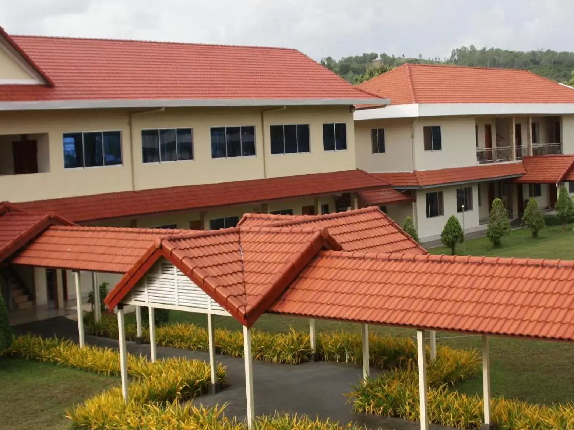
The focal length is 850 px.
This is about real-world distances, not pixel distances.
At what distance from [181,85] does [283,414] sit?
54.8 ft

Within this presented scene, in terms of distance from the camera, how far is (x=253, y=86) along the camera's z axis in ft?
101

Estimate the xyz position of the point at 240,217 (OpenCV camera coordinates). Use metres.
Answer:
(-1.60, 0.07, 29.33)

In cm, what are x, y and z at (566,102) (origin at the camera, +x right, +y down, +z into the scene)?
(1472, -594, 4442)

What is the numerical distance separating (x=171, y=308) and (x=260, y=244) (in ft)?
6.05

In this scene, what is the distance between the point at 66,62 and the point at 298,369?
47.8ft

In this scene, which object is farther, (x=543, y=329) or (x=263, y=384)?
(x=263, y=384)

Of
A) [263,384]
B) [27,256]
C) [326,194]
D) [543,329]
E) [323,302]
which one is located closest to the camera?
[543,329]

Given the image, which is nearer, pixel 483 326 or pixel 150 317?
pixel 483 326

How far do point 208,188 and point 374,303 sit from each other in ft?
52.9

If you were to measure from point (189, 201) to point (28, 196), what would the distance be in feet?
16.3

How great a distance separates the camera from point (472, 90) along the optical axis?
133 ft

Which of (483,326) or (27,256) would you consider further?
(27,256)

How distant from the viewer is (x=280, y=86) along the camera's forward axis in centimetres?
3169

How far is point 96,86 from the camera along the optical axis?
2624cm

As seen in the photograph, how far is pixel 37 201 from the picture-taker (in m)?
24.0

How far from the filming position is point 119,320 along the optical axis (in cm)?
1494

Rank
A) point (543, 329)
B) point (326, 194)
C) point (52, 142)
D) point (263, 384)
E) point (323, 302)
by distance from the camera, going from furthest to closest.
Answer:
point (326, 194), point (52, 142), point (263, 384), point (323, 302), point (543, 329)

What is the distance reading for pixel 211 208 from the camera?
1058 inches

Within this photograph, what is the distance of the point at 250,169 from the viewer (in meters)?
29.7

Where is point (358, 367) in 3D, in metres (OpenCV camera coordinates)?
(1.42, 3.04, 17.00)

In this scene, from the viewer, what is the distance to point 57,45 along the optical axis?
91.7 feet

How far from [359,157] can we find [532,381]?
2312 centimetres
